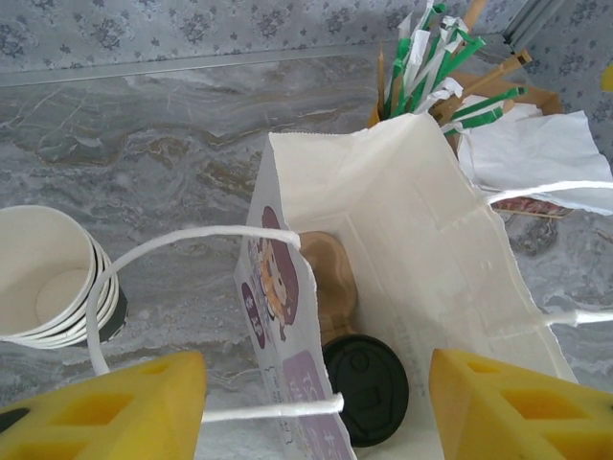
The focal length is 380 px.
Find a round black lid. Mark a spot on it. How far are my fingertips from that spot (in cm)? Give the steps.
Where the fingertips would meet: at (316, 372), depth: about 9.3 cm
Round black lid: at (365, 369), depth: about 30.9 cm
Forward = object depth - fingertip depth = 30.9 - 9.3 = 21.6 cm
Right of the fingertips: about 4.3 cm
Down from the fingertips: about 7.9 cm
Straight-line distance = sqrt(forward^2 + right^2 + down^2) = sqrt(21.6^2 + 4.3^2 + 7.9^2) = 23.4 cm
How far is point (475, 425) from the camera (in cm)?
6.9
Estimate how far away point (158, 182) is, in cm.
47.1
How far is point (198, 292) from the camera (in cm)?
43.0
